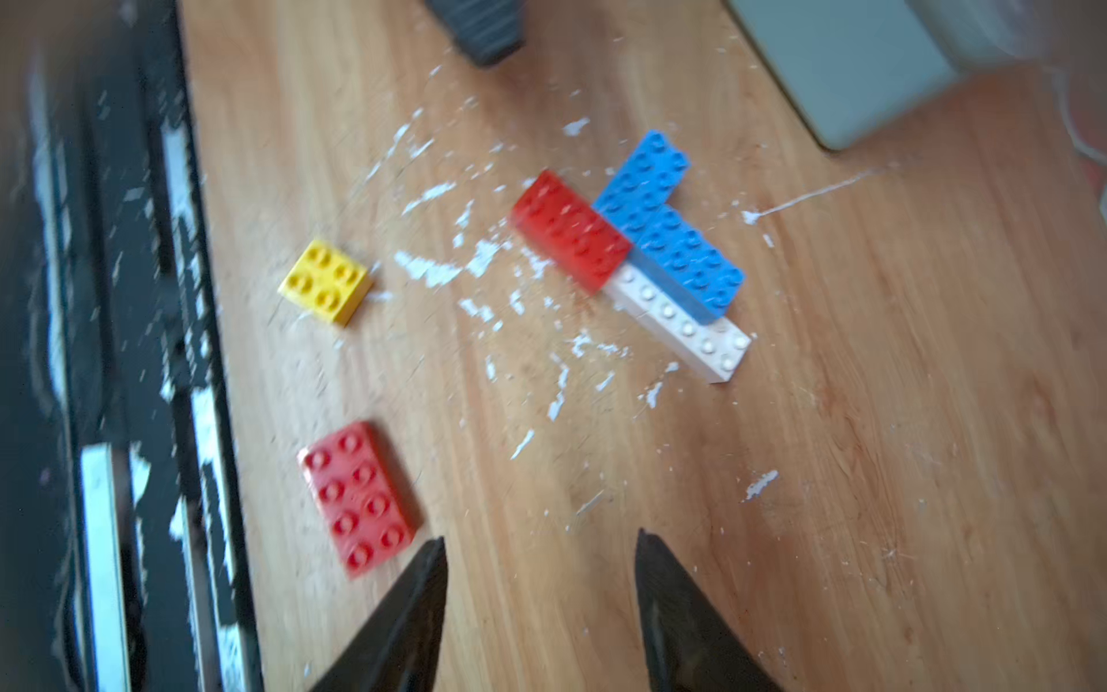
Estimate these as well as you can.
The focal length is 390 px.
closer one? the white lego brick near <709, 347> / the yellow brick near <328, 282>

That would be the yellow brick.

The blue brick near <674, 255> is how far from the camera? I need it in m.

The blue brick near <674, 255> sits about 0.230 m away.

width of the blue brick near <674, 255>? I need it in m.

I'd estimate 0.039 m.

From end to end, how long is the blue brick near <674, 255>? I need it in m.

Probably 0.068 m.

